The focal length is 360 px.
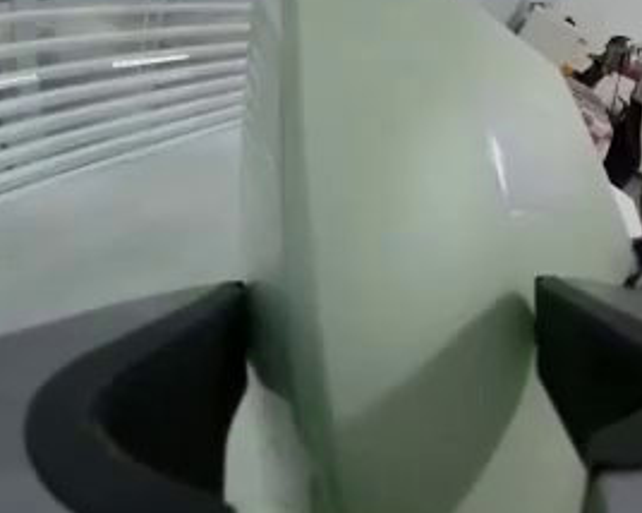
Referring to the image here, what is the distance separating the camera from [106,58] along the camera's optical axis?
231 mm

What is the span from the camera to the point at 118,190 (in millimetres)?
279

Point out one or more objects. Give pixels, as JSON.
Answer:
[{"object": "folder", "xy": [384, 221]}]

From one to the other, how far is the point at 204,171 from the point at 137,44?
0.124 m

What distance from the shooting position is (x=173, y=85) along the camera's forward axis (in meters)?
0.296

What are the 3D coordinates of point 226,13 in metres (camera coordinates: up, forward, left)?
(0.207, 0.271, 0.094)

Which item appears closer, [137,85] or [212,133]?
[137,85]

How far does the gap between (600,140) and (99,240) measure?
1.550 metres

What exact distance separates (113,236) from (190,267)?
0.060 meters

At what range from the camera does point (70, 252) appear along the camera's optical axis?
0.773 ft

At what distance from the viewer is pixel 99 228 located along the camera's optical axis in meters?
0.254

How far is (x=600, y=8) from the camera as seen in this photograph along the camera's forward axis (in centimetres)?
222.3

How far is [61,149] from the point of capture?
0.851 ft

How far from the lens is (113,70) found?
0.244m

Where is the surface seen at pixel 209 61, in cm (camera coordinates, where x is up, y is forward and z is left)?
(17.5, 30.5, 11.2)

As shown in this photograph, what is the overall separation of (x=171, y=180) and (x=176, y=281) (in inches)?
3.90

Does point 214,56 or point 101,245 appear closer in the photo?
point 101,245

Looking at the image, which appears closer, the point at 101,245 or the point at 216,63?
the point at 101,245
